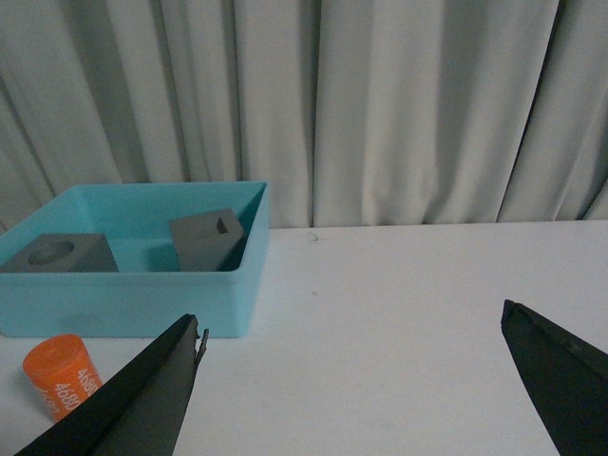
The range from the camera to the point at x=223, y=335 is 44.8 cm.
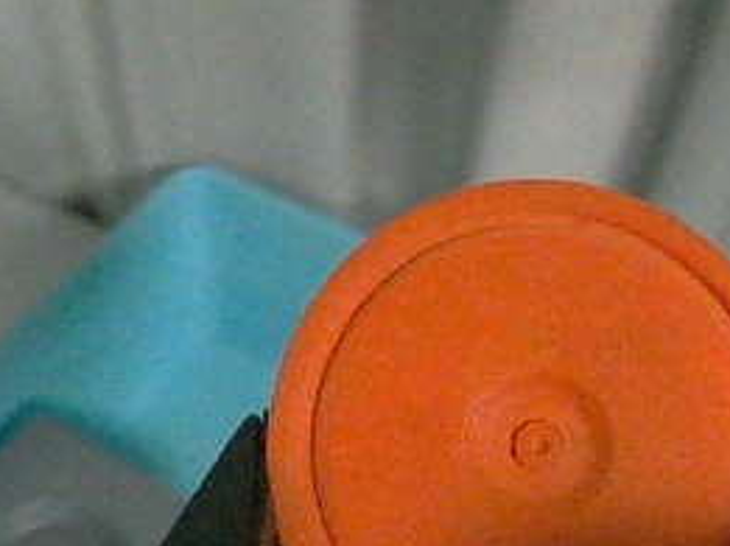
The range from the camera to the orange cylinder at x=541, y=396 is 9.1 cm.
